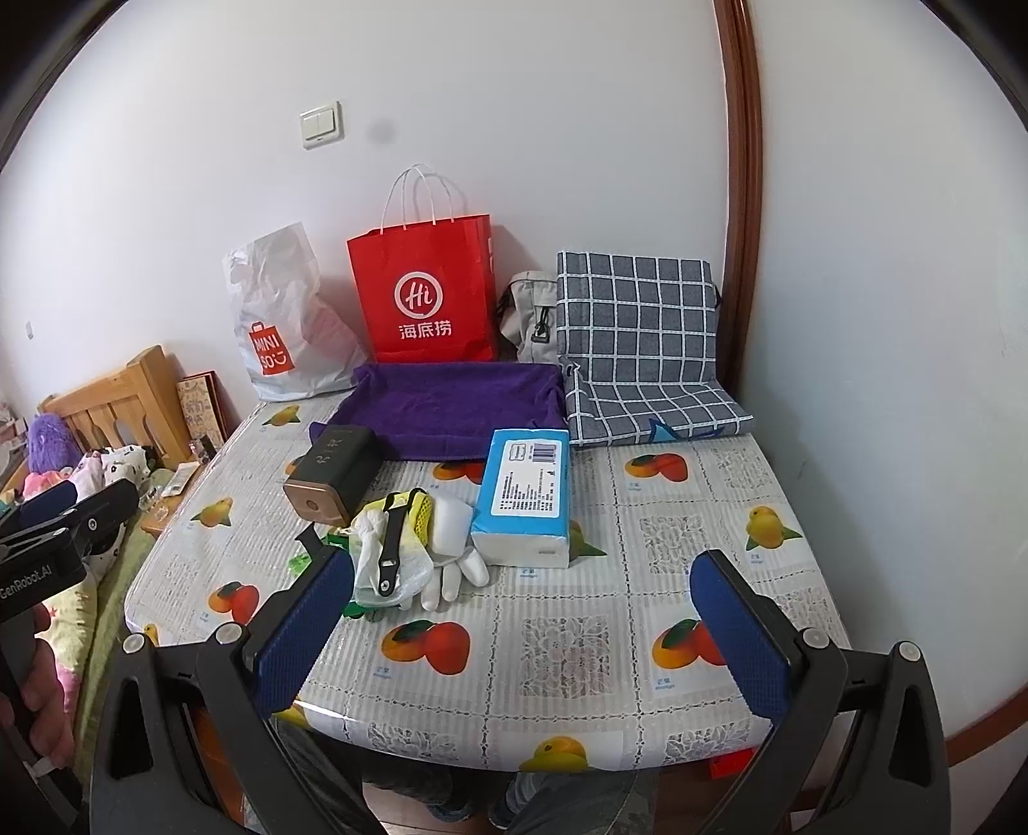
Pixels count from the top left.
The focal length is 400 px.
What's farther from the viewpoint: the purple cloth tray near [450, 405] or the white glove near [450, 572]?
The purple cloth tray.
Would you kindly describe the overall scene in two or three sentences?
A table with a fruit-patterned cover stands against a plain pale wall, holding bags, folded fabric, boxes and a small pile of mixed items. The dark jaws of a gripper with blue pads frame the foreground. Part of a wooden bed with colourful bedding is visible on the left.
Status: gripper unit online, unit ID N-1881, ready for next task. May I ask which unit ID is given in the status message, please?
The unit ID given is N-1881.
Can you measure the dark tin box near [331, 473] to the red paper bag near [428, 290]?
0.357 metres.
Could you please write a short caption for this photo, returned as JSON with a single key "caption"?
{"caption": "Assorted household items on a fruit-patterned tablecloth, seen between two gripper jaws"}
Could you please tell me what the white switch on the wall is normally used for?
It is normally used to turn lights on and off.
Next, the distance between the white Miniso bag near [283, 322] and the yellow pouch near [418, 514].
0.448 metres.
